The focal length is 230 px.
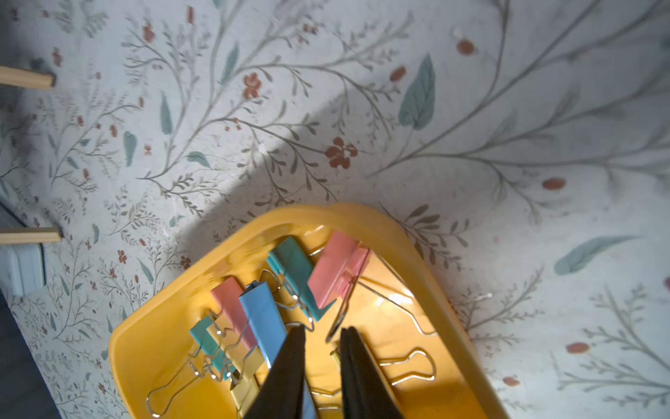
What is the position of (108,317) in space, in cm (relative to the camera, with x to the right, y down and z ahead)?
(-28.1, 13.7, 30.5)

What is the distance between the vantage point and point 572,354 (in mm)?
118

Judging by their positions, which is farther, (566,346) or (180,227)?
(180,227)

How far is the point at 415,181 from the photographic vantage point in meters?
0.130

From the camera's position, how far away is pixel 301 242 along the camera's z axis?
6.37 inches

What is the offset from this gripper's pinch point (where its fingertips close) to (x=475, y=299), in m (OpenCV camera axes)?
(0.083, -0.002, 0.035)

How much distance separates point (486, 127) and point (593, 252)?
0.230ft

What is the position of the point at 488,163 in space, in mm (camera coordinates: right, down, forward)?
(80, -19, 115)

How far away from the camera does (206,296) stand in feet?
0.693

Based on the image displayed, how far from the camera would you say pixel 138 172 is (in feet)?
0.730

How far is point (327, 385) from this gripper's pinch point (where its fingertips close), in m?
0.115

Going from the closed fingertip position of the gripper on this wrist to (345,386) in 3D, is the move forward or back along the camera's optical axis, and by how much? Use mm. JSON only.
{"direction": "back", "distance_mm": 21}

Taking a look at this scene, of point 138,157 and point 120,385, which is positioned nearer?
point 120,385

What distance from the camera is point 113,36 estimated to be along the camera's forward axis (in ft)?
0.655

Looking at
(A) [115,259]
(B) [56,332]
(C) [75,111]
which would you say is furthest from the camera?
(B) [56,332]

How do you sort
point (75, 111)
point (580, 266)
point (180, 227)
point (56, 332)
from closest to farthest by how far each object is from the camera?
1. point (580, 266)
2. point (180, 227)
3. point (75, 111)
4. point (56, 332)

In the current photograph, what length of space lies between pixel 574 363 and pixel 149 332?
27.9cm

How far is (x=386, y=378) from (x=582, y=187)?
0.147m

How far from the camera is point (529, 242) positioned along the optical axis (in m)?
0.115

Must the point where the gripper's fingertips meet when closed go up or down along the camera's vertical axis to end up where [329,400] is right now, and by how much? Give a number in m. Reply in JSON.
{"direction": "down", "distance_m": 0.090}

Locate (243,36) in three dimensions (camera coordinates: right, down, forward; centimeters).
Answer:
(-5.3, -10.2, 15.3)

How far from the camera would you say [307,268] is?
0.155 meters

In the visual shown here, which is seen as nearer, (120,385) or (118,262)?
(120,385)

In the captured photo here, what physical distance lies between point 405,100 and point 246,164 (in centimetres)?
11.3

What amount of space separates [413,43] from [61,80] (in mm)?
341

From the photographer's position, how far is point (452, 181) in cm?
12.3
